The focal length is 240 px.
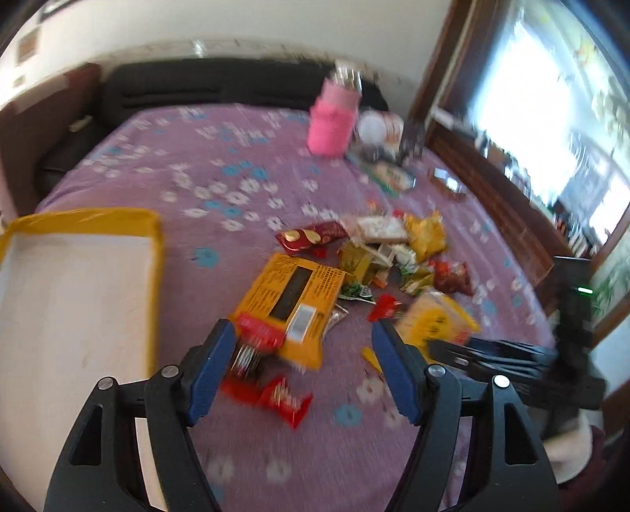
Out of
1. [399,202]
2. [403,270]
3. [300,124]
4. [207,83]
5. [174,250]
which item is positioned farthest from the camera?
[207,83]

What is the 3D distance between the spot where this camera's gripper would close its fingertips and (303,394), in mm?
77

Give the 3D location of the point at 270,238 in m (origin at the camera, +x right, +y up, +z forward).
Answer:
(-0.035, 0.022, 0.262)

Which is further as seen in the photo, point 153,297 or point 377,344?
point 153,297

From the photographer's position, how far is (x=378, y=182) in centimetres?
40.6

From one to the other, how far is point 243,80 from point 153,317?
1.407 meters

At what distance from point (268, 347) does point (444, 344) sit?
0.429ft

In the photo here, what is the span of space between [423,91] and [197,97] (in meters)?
1.412

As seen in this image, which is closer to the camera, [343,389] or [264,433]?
[264,433]

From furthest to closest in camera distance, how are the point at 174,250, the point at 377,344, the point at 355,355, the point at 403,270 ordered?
1. the point at 403,270
2. the point at 174,250
3. the point at 355,355
4. the point at 377,344

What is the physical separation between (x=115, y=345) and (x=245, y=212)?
20.0 centimetres

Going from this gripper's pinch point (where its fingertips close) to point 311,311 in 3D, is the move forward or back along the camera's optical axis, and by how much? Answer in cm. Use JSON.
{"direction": "forward", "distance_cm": 5.1}

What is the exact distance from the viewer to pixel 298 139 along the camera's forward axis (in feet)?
1.514

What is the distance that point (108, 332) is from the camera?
5.67 inches

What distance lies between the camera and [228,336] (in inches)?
3.76

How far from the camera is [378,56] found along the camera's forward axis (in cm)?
119.7

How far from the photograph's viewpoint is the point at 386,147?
0.458 metres

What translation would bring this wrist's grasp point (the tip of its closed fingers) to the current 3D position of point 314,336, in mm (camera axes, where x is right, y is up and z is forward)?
(8, -21, 39)

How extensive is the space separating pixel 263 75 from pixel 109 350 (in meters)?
1.453

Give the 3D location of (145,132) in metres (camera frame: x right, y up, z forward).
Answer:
(-0.328, 0.263, 0.376)

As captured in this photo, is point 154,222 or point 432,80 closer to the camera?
point 154,222

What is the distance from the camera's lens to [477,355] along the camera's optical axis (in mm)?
132

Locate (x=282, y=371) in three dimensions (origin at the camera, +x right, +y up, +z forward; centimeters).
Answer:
(-1.6, -8.8, 17.3)

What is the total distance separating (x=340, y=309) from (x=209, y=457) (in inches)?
6.70

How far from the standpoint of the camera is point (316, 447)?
5.42 inches

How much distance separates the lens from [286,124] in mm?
501

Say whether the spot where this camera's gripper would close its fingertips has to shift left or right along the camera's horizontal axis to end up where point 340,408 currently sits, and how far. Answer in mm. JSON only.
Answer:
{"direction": "right", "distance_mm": 29}
